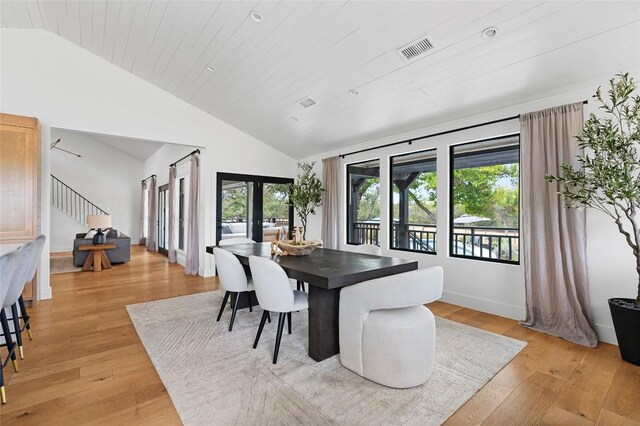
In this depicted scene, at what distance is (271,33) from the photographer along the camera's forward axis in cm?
313

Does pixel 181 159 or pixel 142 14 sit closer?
pixel 142 14

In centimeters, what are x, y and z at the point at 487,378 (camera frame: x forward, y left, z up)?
(217, -122, -121)

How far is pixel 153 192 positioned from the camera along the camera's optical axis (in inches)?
354

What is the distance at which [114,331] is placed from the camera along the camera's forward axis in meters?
2.99

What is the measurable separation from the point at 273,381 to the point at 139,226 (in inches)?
402

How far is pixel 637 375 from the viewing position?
224 cm

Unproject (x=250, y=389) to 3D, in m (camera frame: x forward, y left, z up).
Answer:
(2.01, 0.47, -1.19)

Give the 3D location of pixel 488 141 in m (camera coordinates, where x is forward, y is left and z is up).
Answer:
(3.81, -2.16, 0.91)

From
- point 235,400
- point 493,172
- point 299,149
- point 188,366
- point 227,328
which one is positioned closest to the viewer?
point 235,400

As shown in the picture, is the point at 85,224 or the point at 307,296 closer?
the point at 307,296

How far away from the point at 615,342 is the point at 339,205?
13.1 ft

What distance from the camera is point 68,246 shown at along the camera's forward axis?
8.95m

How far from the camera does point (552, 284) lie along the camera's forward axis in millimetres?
3035

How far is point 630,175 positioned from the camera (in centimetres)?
258

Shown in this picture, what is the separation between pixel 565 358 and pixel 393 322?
1707 millimetres

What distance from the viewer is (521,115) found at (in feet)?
10.8

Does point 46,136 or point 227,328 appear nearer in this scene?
point 227,328

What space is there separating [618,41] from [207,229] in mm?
5808

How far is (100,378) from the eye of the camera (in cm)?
214

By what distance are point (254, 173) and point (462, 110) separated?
4.03 meters

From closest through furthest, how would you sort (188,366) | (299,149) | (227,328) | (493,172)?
(188,366), (227,328), (493,172), (299,149)

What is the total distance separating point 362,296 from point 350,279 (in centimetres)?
15
